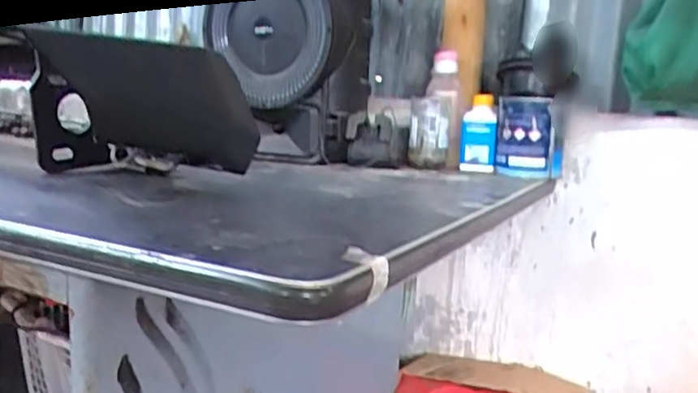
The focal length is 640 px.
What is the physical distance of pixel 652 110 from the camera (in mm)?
1032

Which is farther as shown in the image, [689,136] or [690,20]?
[689,136]

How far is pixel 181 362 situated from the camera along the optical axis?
60.6cm

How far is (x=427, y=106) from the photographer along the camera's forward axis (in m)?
1.15

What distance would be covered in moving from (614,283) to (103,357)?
2.952 feet

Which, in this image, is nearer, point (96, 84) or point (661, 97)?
point (96, 84)

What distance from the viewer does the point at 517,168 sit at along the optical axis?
3.409 ft

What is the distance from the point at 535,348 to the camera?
3.785 feet

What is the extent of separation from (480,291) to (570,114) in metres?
0.36

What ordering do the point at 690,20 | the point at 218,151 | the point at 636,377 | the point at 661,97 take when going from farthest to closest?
the point at 636,377, the point at 661,97, the point at 690,20, the point at 218,151

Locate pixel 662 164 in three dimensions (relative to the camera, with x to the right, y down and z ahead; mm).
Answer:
(520, -53, 1055)

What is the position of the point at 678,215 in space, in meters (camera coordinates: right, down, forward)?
(0.553, 0.032, 1.069)

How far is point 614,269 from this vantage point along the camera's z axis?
3.664 ft

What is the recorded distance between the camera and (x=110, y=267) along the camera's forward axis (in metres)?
0.47

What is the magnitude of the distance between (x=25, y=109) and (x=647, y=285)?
4.218ft

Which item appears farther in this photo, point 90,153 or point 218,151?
point 90,153

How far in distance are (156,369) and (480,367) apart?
723 mm

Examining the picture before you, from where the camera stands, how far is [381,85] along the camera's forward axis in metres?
1.54

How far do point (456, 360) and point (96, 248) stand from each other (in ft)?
2.75

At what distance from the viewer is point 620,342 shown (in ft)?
3.65

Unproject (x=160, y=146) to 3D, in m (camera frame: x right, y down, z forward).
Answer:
(-0.215, -0.057, 0.726)

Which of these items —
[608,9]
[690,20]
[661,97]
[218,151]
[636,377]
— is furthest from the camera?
[608,9]

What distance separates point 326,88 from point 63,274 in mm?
666
